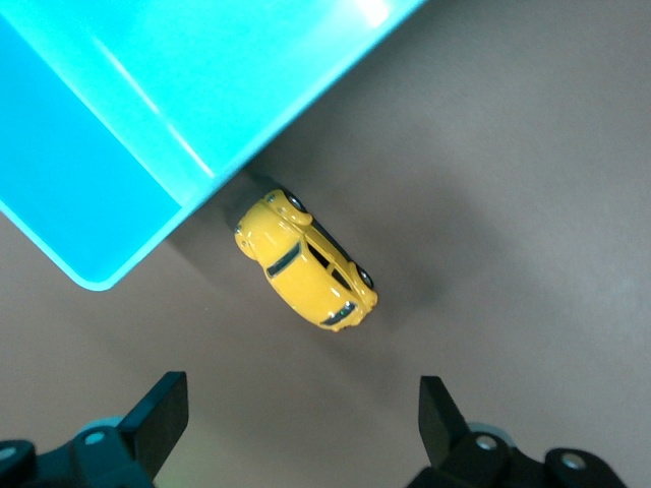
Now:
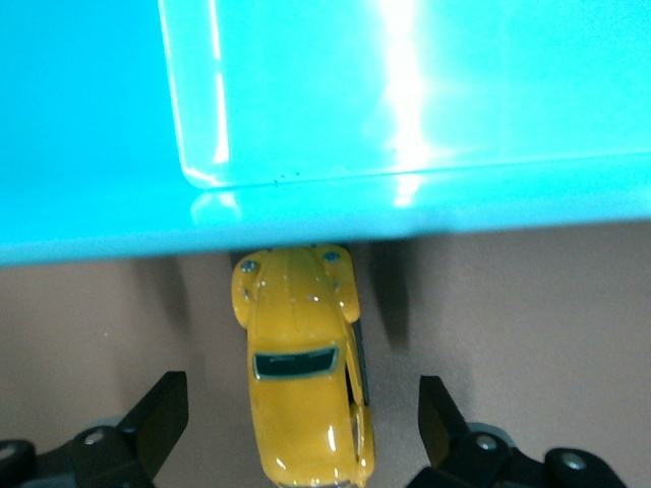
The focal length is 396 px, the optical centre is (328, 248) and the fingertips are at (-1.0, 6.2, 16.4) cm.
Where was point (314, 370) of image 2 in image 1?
[292, 258]
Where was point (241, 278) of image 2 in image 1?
[239, 237]
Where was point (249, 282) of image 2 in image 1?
[243, 236]
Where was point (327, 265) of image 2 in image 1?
[271, 204]
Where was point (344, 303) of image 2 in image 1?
[294, 216]
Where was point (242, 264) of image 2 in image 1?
[236, 230]
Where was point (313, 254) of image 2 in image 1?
[263, 203]
